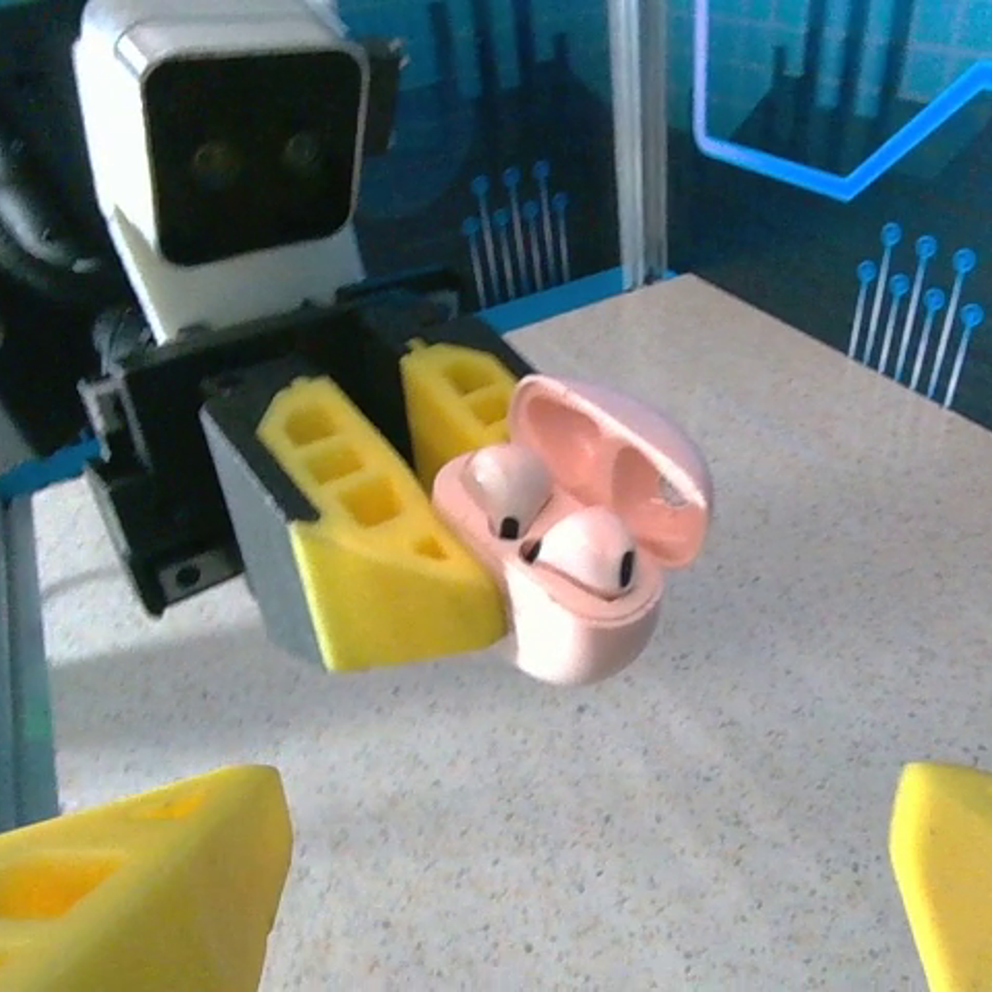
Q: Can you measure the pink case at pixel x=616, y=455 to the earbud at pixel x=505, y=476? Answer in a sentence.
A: In the real scene, the pink case at pixel x=616, y=455 and the earbud at pixel x=505, y=476 are separated by 0.020 m, point to point.
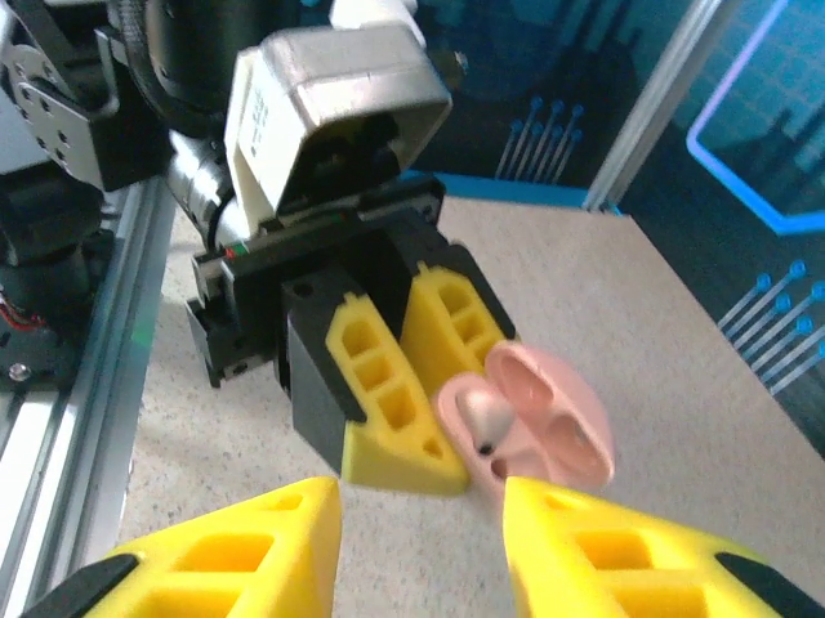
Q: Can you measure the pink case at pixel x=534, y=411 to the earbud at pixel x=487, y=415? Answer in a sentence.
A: In the real scene, the pink case at pixel x=534, y=411 and the earbud at pixel x=487, y=415 are separated by 0.014 m, point to point.
